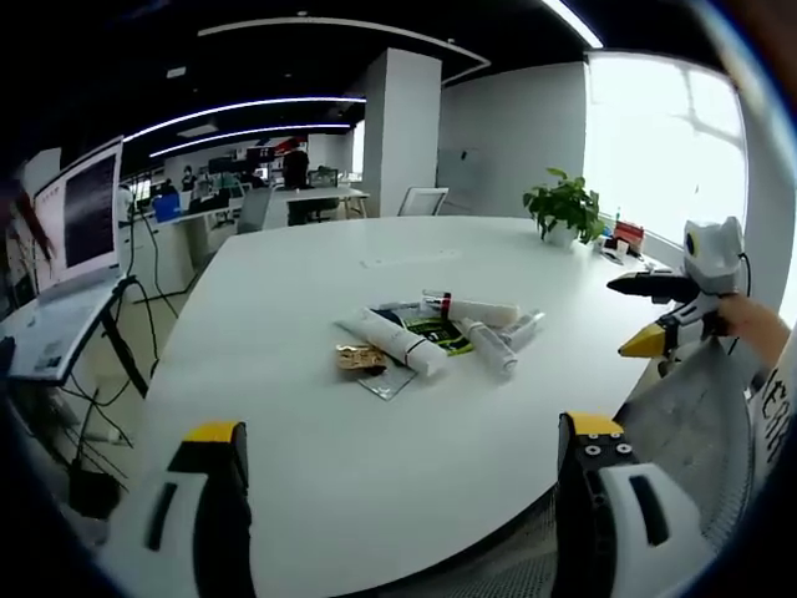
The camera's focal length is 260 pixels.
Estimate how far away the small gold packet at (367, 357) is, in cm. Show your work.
Physical size: about 6.2 cm
Opposite edges: (338, 357), (385, 357)
Apparent size = 385 - 338 = 47 px
Depth = focal length * physical size / apparent size = 260 * 6.2 / 47 = 34.3 cm
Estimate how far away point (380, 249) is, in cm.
76.5
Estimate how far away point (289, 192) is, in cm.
269.2
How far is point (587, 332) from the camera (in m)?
0.41
